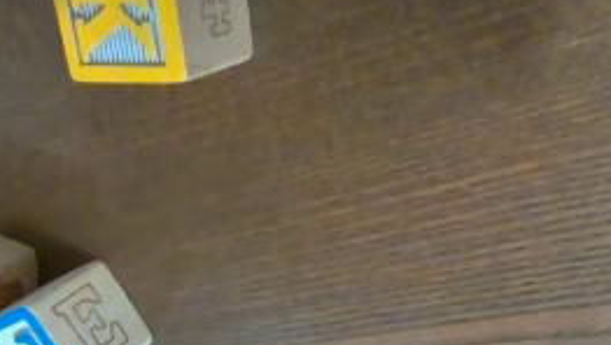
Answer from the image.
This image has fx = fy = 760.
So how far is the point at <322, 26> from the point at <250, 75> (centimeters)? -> 2.4 centimeters
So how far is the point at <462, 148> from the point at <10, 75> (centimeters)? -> 12.9 centimeters
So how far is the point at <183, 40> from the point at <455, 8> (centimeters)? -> 6.0 centimeters
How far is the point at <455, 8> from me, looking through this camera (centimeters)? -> 17.1 centimeters
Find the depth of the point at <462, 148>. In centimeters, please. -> 18.1 centimeters
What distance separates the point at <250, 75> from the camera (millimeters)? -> 198 millimeters
